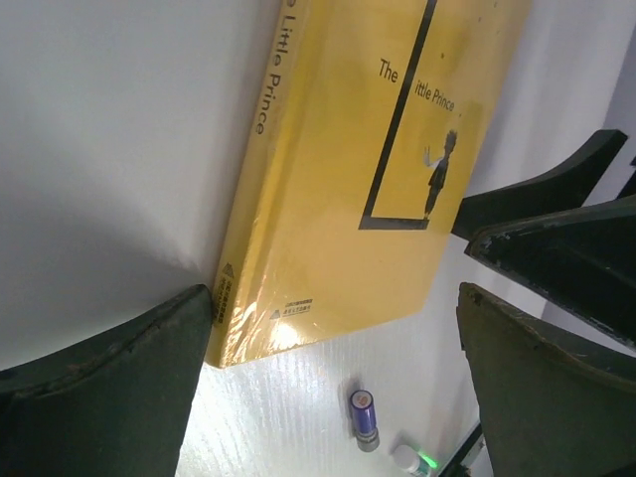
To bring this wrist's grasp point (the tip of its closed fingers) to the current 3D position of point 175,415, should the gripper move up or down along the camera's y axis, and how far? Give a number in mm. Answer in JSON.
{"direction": "down", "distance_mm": 30}

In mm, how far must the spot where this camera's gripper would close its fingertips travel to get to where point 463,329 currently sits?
46

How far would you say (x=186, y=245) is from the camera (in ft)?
0.45

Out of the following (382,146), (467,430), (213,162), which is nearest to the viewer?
(213,162)

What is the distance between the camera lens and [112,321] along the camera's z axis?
130 millimetres

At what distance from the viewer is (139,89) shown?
0.11 meters

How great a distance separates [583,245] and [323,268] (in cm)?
11.1

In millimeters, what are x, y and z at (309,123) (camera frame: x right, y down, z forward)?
(-3, -36, 136)

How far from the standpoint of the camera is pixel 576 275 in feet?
0.58

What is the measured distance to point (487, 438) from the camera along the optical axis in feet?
0.38

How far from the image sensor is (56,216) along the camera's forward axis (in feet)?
0.35

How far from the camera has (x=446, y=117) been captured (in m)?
0.20

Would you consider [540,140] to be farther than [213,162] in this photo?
Yes

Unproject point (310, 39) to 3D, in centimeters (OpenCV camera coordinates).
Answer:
(-0.2, -5.8, 12.5)

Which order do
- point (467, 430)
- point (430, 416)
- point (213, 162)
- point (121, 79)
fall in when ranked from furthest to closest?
point (467, 430) > point (430, 416) > point (213, 162) > point (121, 79)

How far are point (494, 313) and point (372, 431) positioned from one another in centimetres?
19.8

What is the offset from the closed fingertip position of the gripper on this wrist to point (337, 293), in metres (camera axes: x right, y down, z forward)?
(0.003, 0.006, 0.036)

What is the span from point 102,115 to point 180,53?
2.6cm

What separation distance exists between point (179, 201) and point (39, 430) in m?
0.08

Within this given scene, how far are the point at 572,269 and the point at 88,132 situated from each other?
0.18m

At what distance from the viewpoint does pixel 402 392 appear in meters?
0.33

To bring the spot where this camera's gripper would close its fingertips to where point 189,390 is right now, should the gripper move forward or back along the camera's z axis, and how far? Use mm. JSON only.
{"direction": "back", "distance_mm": 22}

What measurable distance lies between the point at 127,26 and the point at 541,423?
0.13m

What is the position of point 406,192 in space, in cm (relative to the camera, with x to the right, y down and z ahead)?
(4.1, -2.1, 19.4)

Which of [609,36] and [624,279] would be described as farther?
[609,36]

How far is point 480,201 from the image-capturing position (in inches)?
9.80

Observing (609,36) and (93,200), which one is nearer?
(93,200)
